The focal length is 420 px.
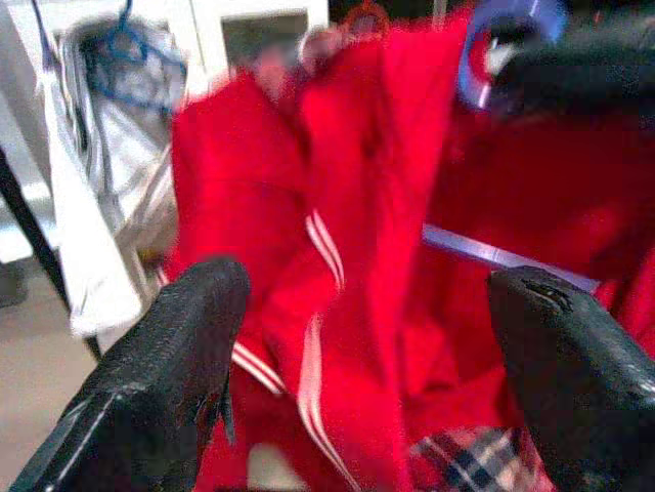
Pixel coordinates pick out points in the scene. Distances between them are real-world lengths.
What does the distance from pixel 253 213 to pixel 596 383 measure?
0.227 m

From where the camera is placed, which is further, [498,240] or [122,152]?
[122,152]

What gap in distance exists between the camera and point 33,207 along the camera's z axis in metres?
0.549

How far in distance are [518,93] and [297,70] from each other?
11.8cm

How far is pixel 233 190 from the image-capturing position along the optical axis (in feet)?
0.877

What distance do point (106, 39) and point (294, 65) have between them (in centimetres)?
44.6

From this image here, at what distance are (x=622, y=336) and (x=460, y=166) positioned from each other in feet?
0.527

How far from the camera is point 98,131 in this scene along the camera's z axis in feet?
1.927

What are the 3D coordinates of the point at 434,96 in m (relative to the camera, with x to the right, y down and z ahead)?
(0.047, -0.065, 0.183)

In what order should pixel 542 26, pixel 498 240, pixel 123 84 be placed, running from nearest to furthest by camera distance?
pixel 542 26 < pixel 498 240 < pixel 123 84

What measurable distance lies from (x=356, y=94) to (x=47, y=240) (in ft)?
1.763

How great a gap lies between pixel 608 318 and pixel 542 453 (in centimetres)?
2.8

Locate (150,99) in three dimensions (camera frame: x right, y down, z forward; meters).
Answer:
(-0.241, -0.198, 0.567)

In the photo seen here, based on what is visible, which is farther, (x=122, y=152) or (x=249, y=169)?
(x=122, y=152)

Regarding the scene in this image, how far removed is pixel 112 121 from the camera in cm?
59.6

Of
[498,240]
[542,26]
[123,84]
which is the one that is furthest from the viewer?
[123,84]

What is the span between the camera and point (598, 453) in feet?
0.205

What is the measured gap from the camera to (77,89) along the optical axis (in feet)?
1.801

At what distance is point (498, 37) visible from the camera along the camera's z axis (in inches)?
6.86

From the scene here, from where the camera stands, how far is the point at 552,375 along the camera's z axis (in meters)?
0.073

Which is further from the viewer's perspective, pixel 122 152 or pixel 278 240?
pixel 122 152

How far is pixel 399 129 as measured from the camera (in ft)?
0.613

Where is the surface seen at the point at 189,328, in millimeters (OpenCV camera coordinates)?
(-22, 14, 68)
